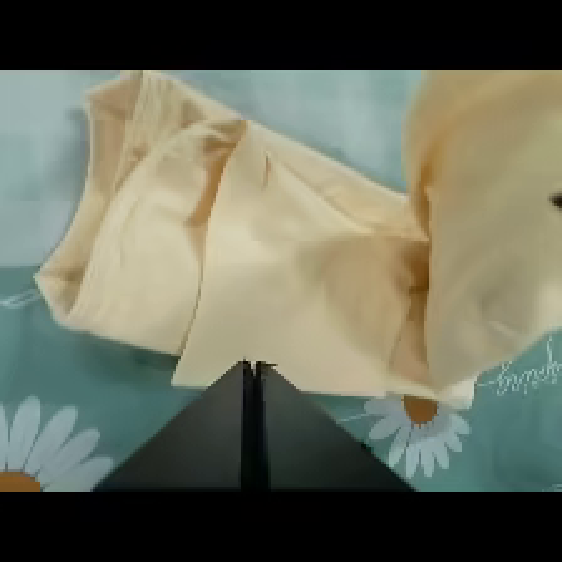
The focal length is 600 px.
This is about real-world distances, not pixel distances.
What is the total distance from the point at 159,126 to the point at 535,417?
0.431 m

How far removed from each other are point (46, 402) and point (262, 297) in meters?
0.157

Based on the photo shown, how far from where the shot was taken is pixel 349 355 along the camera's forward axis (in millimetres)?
446

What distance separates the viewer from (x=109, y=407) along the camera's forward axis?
0.356 m

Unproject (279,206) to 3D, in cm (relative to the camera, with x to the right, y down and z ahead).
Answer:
(1.3, -6.0, 43.2)

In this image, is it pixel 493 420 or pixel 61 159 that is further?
pixel 493 420

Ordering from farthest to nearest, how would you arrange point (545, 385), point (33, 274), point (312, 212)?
point (545, 385) → point (312, 212) → point (33, 274)

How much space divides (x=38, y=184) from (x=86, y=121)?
5.1cm

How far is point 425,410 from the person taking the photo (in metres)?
0.491

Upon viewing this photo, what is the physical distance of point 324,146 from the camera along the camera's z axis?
0.468m

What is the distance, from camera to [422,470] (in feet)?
1.584

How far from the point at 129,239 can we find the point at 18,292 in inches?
2.86

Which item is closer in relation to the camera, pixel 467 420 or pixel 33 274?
pixel 33 274

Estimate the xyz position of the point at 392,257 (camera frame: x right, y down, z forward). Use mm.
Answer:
(102, -26, 471)

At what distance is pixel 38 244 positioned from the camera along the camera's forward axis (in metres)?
0.346

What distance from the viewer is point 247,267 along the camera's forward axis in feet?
1.364

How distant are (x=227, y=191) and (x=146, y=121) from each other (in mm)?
70

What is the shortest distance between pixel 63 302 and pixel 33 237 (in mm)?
41

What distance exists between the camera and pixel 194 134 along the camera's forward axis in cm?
40.6

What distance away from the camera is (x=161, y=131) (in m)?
0.395

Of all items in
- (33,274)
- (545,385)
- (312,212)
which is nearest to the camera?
(33,274)

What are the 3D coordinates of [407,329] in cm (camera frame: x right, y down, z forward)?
(11.1, 3.0, 46.1)

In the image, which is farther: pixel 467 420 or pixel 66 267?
pixel 467 420
